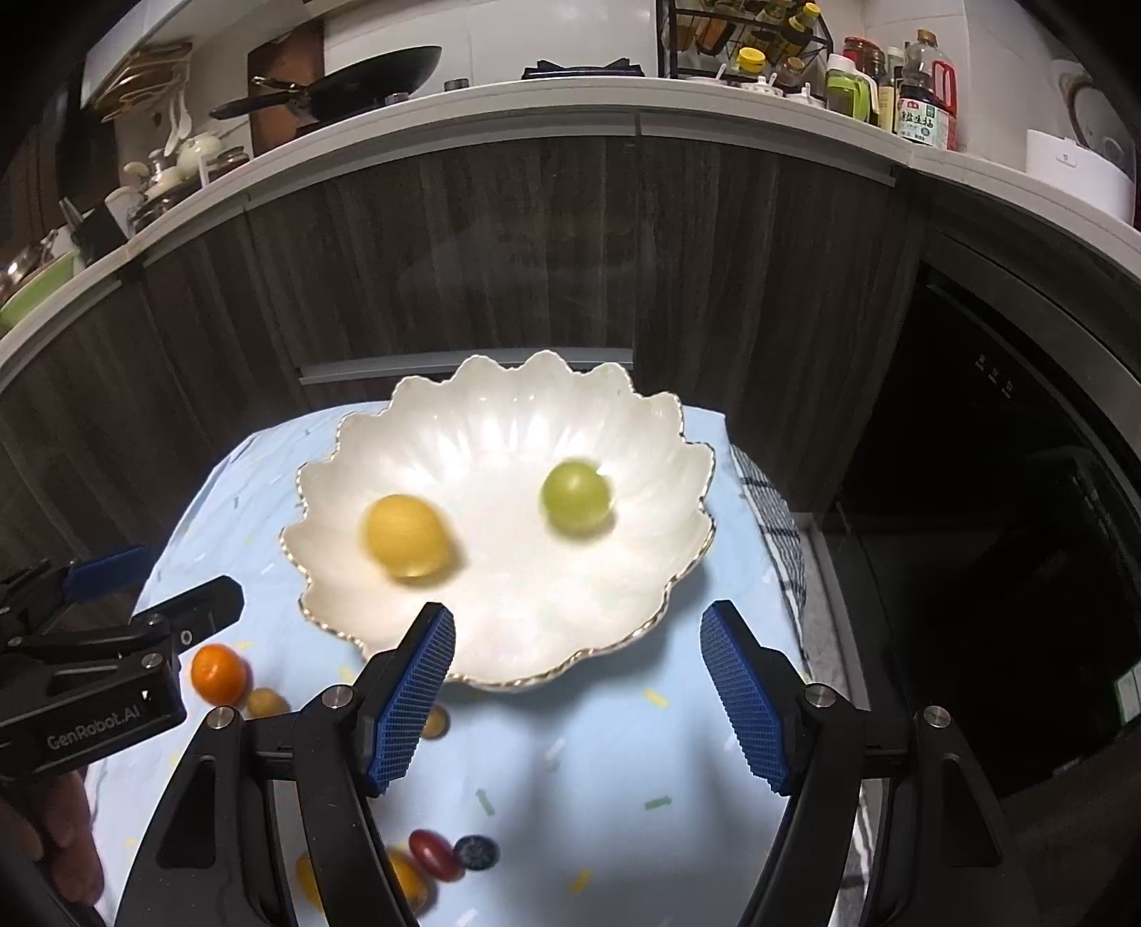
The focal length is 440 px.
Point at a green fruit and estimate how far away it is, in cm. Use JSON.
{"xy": [576, 497], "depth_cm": 28.4}
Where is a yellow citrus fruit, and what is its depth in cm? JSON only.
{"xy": [406, 535], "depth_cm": 24.9}
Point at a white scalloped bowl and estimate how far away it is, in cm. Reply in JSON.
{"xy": [536, 600], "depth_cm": 27.0}
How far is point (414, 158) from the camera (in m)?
0.409
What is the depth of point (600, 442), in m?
0.346
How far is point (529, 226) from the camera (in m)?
0.482
